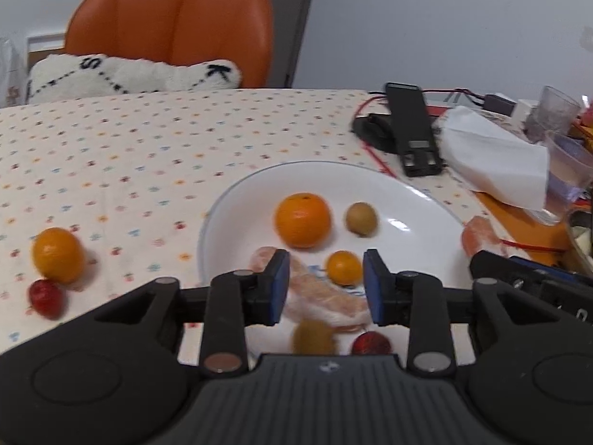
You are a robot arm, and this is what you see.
1. is the small orange near (x=303, y=215) over 20 millimetres wide
Yes or no?
yes
2. Please compare the white plate near (x=418, y=234) and the small red fruit near (x=45, y=297) and say which is nearer to the camera.
the small red fruit
